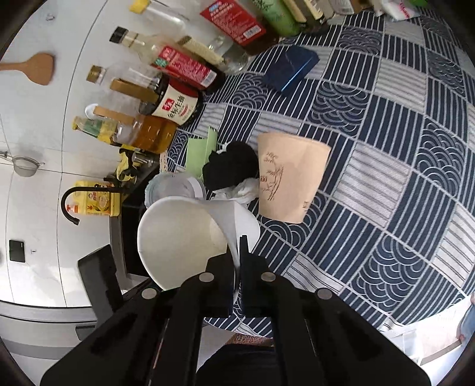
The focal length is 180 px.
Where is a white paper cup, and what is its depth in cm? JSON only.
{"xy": [181, 234], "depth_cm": 14.0}
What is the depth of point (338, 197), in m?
0.178
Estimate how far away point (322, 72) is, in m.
0.193
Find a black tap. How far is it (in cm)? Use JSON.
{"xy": [91, 189], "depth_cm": 54.6}
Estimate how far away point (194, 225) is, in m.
0.148
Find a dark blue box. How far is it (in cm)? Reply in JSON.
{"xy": [290, 71], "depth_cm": 20.8}
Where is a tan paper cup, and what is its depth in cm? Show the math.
Pixel: (288, 181)
Opposite edges: (275, 220), (296, 135)
Size in pixels = sqrt((296 - 275)**2 + (220 - 135)**2) = 88 px
Physical size ~ 8.6 cm
Distance from the camera = focal length * physical size / size in pixels = 180 * 8.6 / 88 = 17.6 cm
